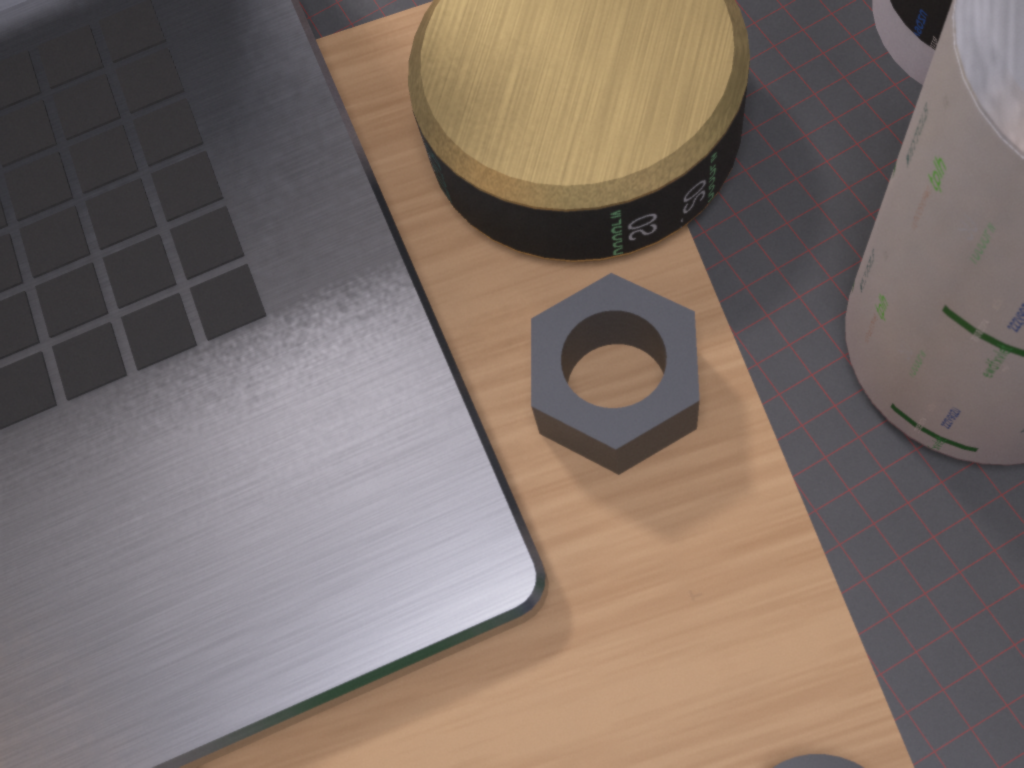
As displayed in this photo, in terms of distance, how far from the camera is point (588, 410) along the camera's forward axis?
26.5cm

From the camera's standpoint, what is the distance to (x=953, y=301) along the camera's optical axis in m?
0.21

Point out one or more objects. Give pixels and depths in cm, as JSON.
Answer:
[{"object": "nut", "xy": [601, 326], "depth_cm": 28.1}]

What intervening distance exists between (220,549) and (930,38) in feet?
0.71

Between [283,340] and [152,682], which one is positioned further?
[283,340]

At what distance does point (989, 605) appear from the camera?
25.9cm

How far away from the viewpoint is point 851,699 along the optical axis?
0.837 feet

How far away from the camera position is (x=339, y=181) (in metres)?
0.31

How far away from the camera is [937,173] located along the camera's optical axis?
195mm

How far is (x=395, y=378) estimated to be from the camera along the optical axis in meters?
0.28

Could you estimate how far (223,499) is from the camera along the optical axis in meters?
0.28

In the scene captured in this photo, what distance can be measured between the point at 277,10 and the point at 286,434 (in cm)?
12.8

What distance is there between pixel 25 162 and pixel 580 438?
0.17 m

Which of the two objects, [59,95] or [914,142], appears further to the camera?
[59,95]

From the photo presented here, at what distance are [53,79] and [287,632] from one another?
0.17m

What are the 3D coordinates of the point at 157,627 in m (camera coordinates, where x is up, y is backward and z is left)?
(-0.056, -0.267, 0.082)

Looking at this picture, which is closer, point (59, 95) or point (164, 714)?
point (164, 714)

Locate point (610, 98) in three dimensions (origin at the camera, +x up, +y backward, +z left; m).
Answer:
(0.068, -0.278, -0.024)
